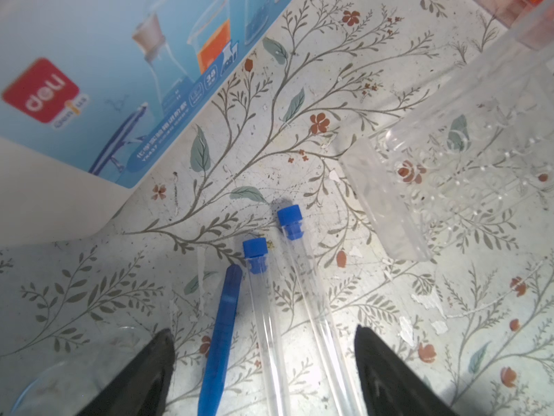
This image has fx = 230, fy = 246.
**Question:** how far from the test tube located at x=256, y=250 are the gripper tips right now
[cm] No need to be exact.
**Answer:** roughly 6cm

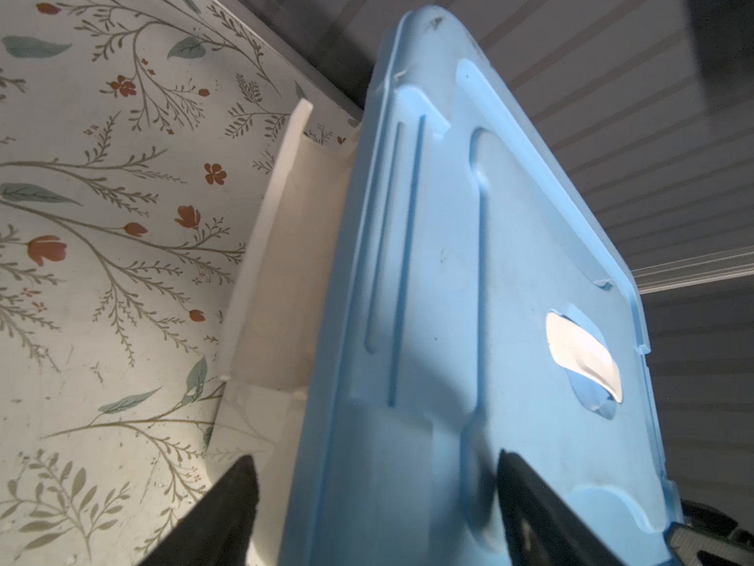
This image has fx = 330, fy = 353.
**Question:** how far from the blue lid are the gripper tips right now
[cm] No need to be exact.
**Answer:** roughly 8cm

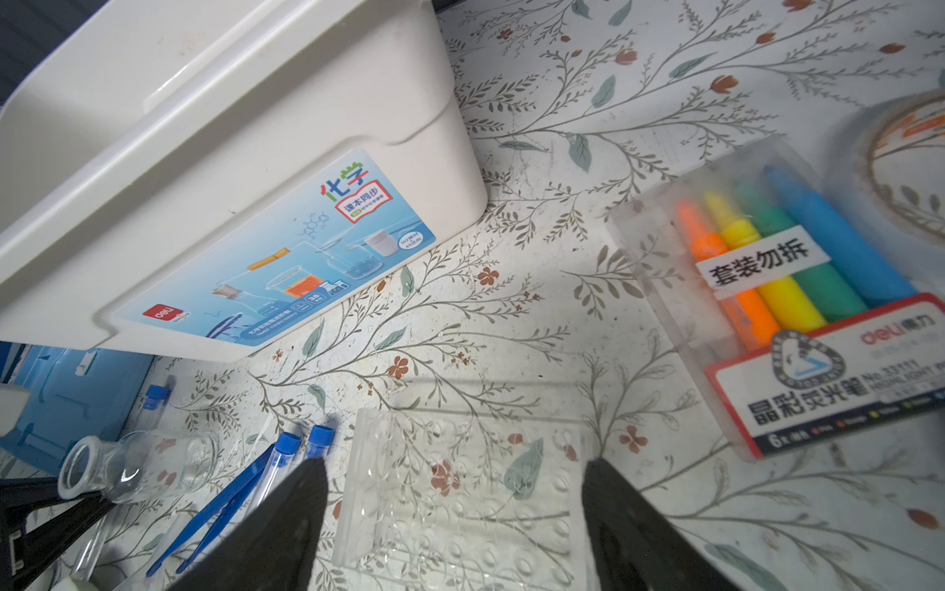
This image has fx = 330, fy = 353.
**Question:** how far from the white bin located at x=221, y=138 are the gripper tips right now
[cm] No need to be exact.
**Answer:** roughly 15cm

